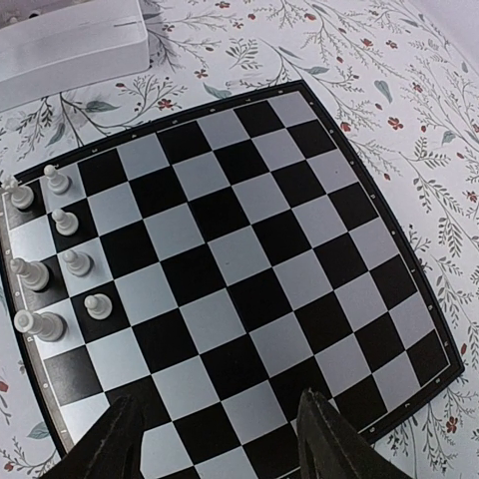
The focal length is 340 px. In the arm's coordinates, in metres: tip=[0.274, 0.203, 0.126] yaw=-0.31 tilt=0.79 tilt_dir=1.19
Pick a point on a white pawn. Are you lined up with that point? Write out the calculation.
White pawn: pixel (34, 273)
Where the gripper would land if lowered straight down: (205, 383)
Offset right in the picture ~ -0.107 m
Offset up in the picture ~ 0.063 m
Picture right, in the arm's axes = (cos(yaw), sin(yaw)) = (cos(-0.31), sin(-0.31)) = (0.952, -0.305)
Picture up, in the arm's axes = (-sin(yaw), cos(yaw)) = (0.305, 0.952)
Move = offset right * picture right + offset up * picture up = -0.107 * (0.952, -0.305) + 0.063 * (0.305, 0.952) = (-0.083, 0.093) m
Target = tip + move = (0.274, 0.203) + (-0.083, 0.093) = (0.191, 0.296) m
Distance to move = sqrt((-0.083)**2 + 0.093**2) = 0.125 m
Lined up (within 0.02 m)? 0.125 >= 0.02, so no
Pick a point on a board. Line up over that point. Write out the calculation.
Board: pixel (257, 269)
Where the gripper would land if lowered straight down: (205, 383)
Offset right in the picture ~ 0.034 m
Offset up in the picture ~ 0.071 m
Picture right, in the arm's axes = (cos(yaw), sin(yaw)) = (cos(-0.31), sin(-0.31)) = (0.952, -0.305)
Picture up, in the arm's axes = (-sin(yaw), cos(yaw)) = (0.305, 0.952)
Move = offset right * picture right + offset up * picture up = 0.034 * (0.952, -0.305) + 0.071 * (0.305, 0.952) = (0.054, 0.057) m
Target = tip + move = (0.274, 0.203) + (0.054, 0.057) = (0.328, 0.260) m
Distance to move = sqrt(0.054**2 + 0.057**2) = 0.079 m
Lined up before moving (within 0.02 m)? 0.079 >= 0.02, so no
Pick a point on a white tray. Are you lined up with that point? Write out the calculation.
White tray: pixel (76, 45)
Where the gripper would land if lowered straight down: (205, 383)
Offset right in the picture ~ -0.133 m
Offset up in the picture ~ 0.310 m
Picture right, in the arm's axes = (cos(yaw), sin(yaw)) = (cos(-0.31), sin(-0.31)) = (0.952, -0.305)
Picture up, in the arm's axes = (-sin(yaw), cos(yaw)) = (0.305, 0.952)
Move = offset right * picture right + offset up * picture up = -0.133 * (0.952, -0.305) + 0.310 * (0.305, 0.952) = (-0.032, 0.336) m
Target = tip + move = (0.274, 0.203) + (-0.032, 0.336) = (0.242, 0.539) m
Distance to move = sqrt((-0.032)**2 + 0.336**2) = 0.338 m
Lined up (within 0.02 m)? 0.338 >= 0.02, so no
